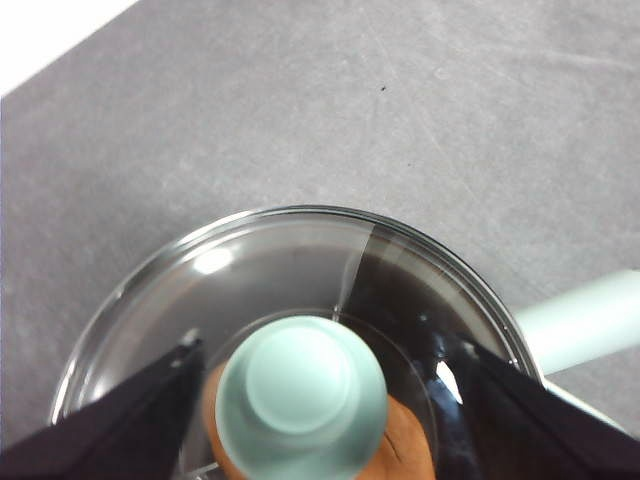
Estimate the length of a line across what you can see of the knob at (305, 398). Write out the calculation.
True size ≈ 4.5 cm
Endpoints: (215, 398), (387, 398)
Size in pixels = 387 − 215 = 172 px
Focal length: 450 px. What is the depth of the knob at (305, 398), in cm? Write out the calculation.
Depth = focal length × true size / size in pixels = 450 × 4.5 / 172 = 11.8 cm
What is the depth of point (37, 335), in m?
0.305
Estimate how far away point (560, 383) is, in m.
0.292
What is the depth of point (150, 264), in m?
0.167
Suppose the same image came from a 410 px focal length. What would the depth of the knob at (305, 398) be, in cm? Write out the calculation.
Depth = focal length × true size / size in pixels = 410 × 4.5 / 172 = 10.7 cm
